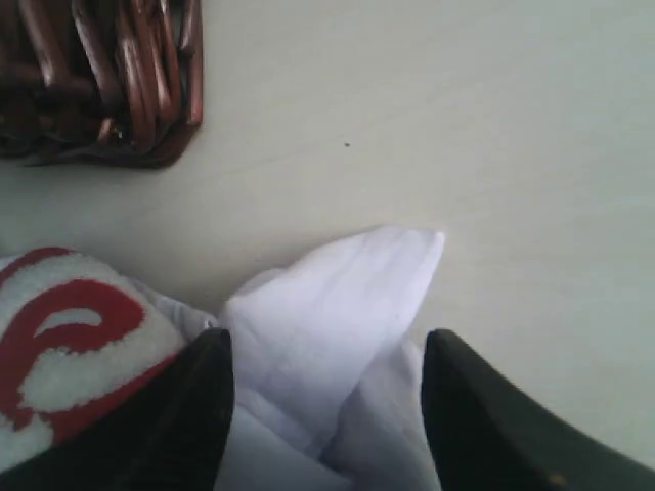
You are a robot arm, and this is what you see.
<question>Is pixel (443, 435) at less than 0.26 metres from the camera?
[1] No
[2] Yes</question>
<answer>2</answer>
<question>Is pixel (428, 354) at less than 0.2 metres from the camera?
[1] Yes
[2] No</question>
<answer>1</answer>
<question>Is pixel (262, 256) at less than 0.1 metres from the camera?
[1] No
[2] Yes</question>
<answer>1</answer>
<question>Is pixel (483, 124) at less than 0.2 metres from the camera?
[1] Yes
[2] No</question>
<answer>1</answer>
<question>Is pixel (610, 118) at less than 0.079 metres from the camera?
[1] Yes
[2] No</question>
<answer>2</answer>
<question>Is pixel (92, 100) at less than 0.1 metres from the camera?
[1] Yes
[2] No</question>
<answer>2</answer>
